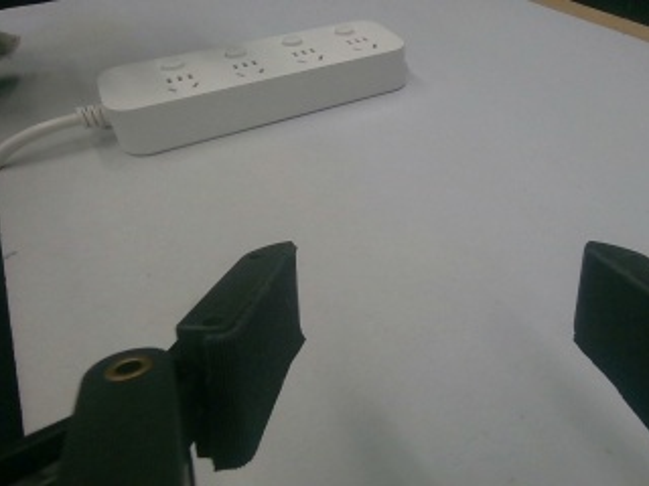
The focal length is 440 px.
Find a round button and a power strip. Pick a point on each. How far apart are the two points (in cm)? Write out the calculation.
Round button: at (293, 41), depth ≈ 32.0 cm
Power strip: at (187, 98), depth ≈ 26.3 cm
Gap in the image plane ≈ 7.9 cm
Depth gap = 32.0 − 26.3 = 5.7 cm
Straight-line distance = √(gap in the image plane² + depth gap²) = √(7.9² + 5.7²) = 9.7 cm
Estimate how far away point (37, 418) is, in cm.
15.4
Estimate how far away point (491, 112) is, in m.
0.313
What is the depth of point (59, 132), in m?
0.287
